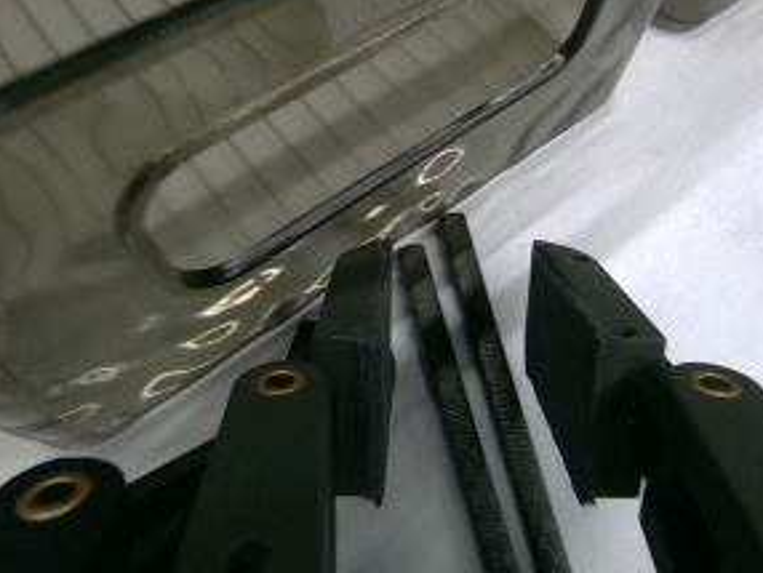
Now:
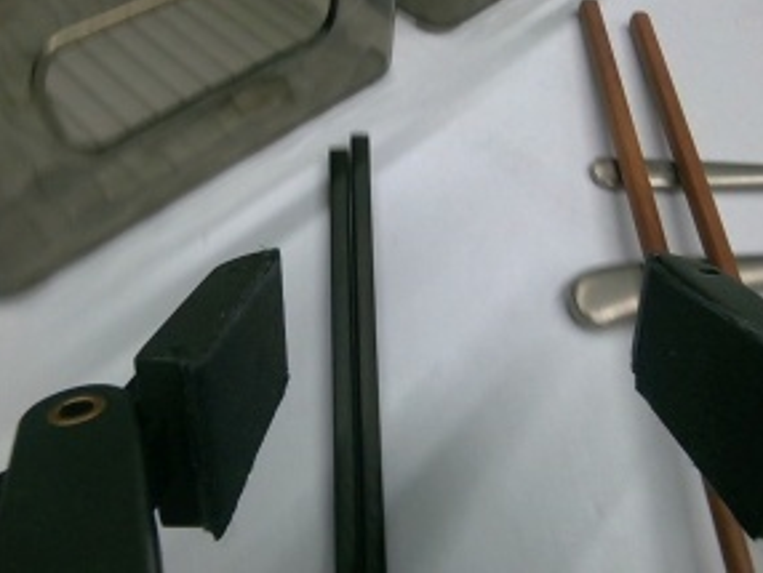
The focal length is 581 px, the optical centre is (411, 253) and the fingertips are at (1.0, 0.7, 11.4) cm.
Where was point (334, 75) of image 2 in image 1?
[548, 114]
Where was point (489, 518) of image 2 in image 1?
out of view
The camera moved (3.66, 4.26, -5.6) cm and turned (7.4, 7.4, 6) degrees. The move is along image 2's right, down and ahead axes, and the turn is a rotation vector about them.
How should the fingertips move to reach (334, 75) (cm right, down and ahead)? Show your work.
In image 1: (548, 114)
Lens distortion: small
Without the rotation = (548, 114) rotated by (-7.4, -7.4, -6) degrees = (458, 184)
Disparity in x = 458 − 334 = 124 px
Pixels from centre = 458 − 411 = 47 px
Depth = (focal length × move right − pixels from centre × move ahead) ÷ disparity = (581 × 3.66 − 47 × (-5.6)) ÷ 124 = (2126.46 − (-263.2)) ÷ 124 = 2389.66 ÷ 124 = 19.3 cm
Right of the camera = (x − centre x) × depth ÷ focal length = (334 − 411) × 19.3 ÷ 581 = -2.6 cm
Down from the camera = (y − centre y) × depth ÷ focal length = (75 − 253) × 19.3 ÷ 581 = -5.9 cm
From the fingertips = (right, down, depth) − fingertips = (-2.6, -5.9, 19.3) − (1.0, 0.7, 11.4) = (-3.6, -6.6, 7.9) cm
Would closing now pinch that exact spot? no
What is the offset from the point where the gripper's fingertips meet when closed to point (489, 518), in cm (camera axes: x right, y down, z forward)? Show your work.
In image 1: out of view, so can't triangulate
Depth by eye ≈ 13.3 cm
Right of the camera = (x − centre x) × depth ÷ focal length = (489 − 411) × 13.3 ÷ 581 = 1.8 cm
Down from the camera = (y − centre y) × depth ÷ focal length = (518 − 253) × 13.3 ÷ 581 = 6.1 cm
From the fingertips = (right, down, depth) − fingertips = (1.8, 6.1, 13.3) − (1.0, 0.7, 11.4) = (0.8, 5.4, 1.9) cm
Would closing now pinch that exact spot? no
